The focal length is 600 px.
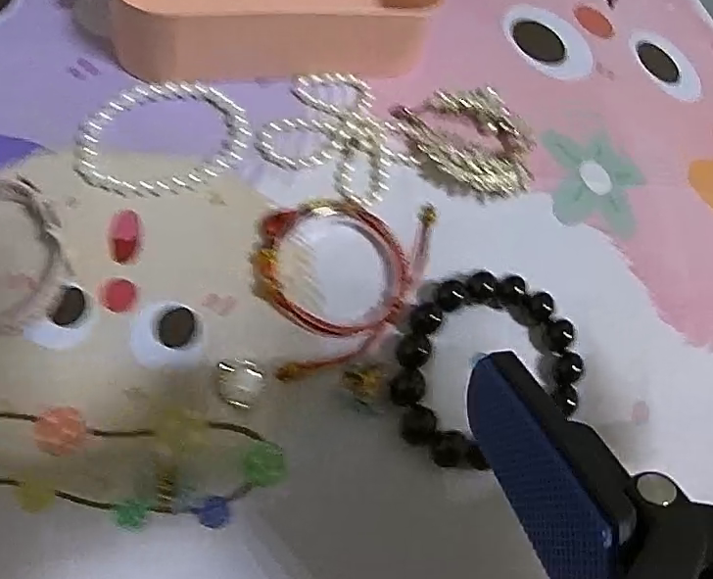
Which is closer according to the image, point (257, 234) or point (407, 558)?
point (407, 558)

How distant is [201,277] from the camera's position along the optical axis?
0.243m

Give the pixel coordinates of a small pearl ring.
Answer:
(240, 383)

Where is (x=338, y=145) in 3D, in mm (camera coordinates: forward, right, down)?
(286, -8, -69)

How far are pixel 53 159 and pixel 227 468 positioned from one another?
158 millimetres

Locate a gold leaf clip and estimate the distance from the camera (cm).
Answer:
(465, 145), 30.7 cm

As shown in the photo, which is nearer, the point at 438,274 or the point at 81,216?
the point at 81,216

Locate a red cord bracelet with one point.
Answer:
(333, 282)

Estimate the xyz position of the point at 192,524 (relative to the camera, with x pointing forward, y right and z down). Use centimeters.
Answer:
(20.6, -5.5, 8.9)

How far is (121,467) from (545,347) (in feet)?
0.618

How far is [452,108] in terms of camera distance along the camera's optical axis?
316 millimetres

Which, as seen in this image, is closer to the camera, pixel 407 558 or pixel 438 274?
pixel 407 558

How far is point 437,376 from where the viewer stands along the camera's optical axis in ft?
0.830

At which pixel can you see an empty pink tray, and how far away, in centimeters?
(367,12), 26.6 centimeters

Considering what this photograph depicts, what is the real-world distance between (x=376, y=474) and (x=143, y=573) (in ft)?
0.312

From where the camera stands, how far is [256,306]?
9.63 inches

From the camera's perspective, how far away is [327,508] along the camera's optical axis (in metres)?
0.221

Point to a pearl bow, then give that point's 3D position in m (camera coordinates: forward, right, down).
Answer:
(325, 134), at (0.287, -0.014, -0.075)

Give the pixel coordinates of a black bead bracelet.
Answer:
[412, 351]

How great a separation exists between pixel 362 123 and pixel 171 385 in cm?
15.8

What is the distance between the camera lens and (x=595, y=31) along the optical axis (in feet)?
1.266

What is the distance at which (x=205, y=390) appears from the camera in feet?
0.742

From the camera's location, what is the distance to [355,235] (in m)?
0.269
